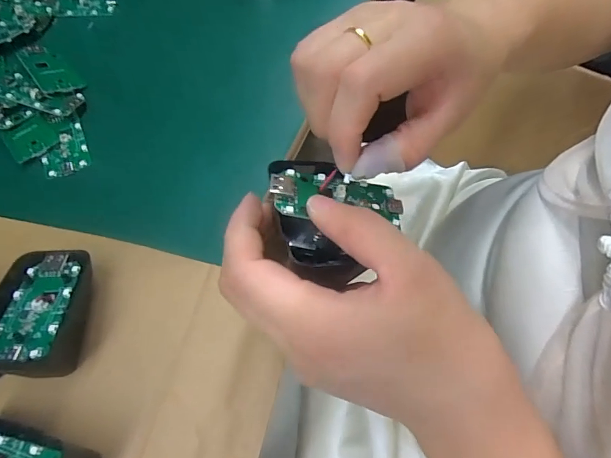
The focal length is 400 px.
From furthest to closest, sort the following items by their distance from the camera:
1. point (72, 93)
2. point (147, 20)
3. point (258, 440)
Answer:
point (147, 20) > point (72, 93) > point (258, 440)

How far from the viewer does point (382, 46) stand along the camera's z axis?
0.16 meters

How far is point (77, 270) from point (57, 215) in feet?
0.21

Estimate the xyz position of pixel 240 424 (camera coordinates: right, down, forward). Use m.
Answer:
(-0.034, 0.104, 0.214)

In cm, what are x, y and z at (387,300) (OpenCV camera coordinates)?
(3.0, 2.6, 14.6)

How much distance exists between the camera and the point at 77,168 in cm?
28.8

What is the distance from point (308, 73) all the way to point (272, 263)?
83 mm

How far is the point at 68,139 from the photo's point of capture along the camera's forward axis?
299 millimetres

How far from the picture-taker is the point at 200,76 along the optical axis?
333mm

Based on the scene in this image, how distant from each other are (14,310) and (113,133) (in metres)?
0.15

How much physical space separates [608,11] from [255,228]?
27.8cm

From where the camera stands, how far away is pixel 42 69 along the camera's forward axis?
0.32 meters

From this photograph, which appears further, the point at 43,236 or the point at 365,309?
the point at 43,236

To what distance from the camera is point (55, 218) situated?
27.1cm

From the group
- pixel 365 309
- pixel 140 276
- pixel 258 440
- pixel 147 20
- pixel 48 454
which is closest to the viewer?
pixel 365 309

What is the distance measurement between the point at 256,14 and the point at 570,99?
1.170ft

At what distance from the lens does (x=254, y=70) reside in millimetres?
331

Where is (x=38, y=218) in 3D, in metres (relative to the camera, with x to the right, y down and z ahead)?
(-0.179, -0.007, 0.270)

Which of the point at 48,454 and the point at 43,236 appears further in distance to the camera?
the point at 43,236

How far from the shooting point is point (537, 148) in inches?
19.23

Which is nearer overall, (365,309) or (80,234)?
(365,309)

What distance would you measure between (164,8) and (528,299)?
0.38 meters

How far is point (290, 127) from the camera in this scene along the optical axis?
0.976 feet
